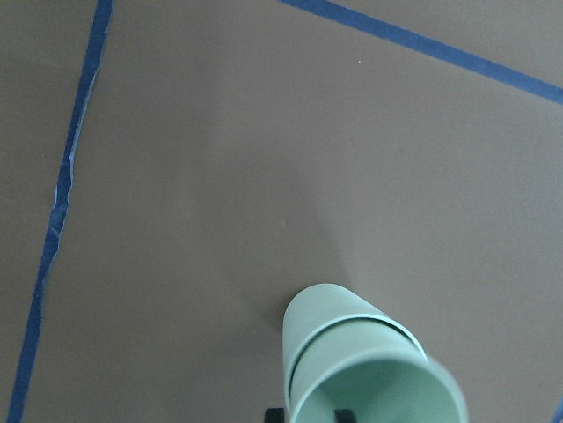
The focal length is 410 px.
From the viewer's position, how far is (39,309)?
264mm

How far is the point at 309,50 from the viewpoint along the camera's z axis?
0.826ft

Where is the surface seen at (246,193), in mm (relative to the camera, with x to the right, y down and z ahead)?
(-22, -13, 264)

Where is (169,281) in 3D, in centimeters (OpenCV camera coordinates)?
(-7.4, 4.5, 27.0)

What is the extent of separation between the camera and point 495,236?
285mm

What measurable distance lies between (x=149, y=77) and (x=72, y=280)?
138 mm

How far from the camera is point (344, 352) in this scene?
0.197 meters

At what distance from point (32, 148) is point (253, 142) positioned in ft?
0.440

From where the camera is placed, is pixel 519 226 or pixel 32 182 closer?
pixel 32 182

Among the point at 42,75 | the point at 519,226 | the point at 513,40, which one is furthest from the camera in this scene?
the point at 519,226

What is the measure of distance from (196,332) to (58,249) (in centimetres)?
10.4

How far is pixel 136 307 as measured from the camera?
27.0 centimetres

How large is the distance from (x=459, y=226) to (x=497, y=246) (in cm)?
3.3

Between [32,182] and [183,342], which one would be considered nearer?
[32,182]

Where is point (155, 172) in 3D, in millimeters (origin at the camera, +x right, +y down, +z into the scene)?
(-79, -26, 256)

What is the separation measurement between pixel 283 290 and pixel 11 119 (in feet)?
0.651

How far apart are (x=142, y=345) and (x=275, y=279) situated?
10.0 cm

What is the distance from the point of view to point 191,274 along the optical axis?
0.270 meters

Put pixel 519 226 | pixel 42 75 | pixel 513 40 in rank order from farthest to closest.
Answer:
pixel 519 226 → pixel 513 40 → pixel 42 75

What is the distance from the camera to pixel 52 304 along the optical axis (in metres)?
0.265

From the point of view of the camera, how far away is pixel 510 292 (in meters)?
0.294

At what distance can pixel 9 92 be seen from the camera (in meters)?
0.240
